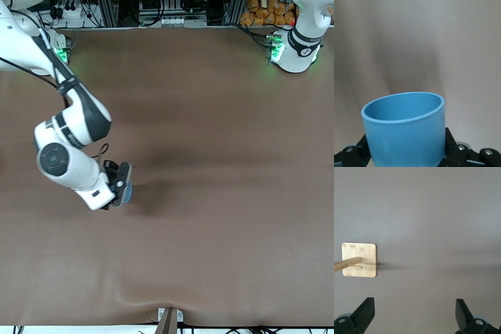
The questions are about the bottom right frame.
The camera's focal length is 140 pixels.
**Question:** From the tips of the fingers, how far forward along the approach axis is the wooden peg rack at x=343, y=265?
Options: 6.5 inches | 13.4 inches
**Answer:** 13.4 inches

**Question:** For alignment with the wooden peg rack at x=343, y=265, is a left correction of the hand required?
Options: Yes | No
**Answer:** Yes

